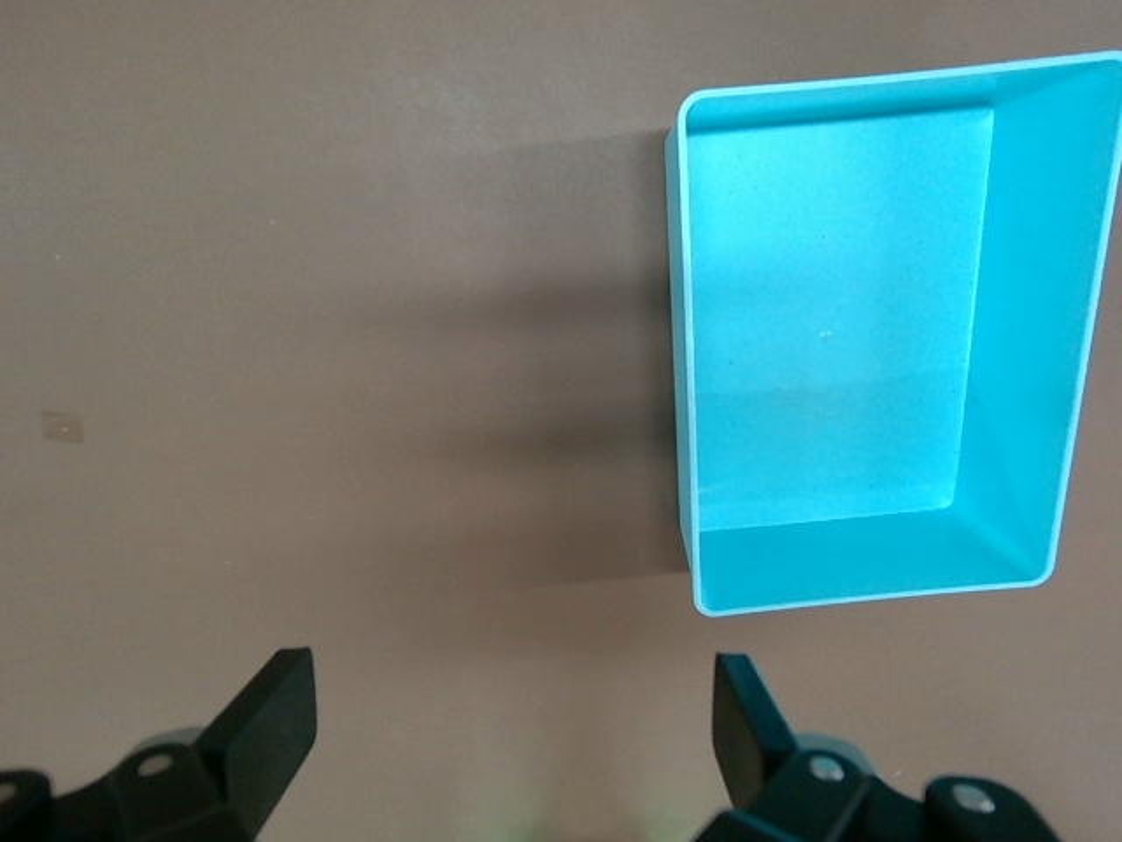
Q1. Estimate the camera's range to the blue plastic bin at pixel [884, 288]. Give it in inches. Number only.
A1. 19.2

